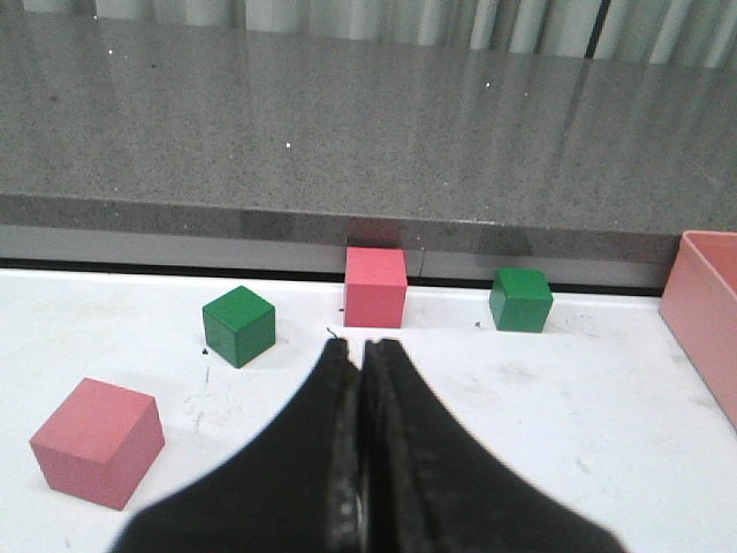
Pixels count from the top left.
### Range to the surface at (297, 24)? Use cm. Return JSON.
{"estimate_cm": 108.6}

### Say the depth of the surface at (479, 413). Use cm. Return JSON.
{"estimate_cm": 51.0}

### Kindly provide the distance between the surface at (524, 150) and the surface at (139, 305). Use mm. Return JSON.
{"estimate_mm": 503}

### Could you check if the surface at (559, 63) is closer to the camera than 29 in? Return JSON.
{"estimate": false}

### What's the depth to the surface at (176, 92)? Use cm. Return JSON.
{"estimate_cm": 79.8}

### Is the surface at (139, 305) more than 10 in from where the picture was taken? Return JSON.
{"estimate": true}

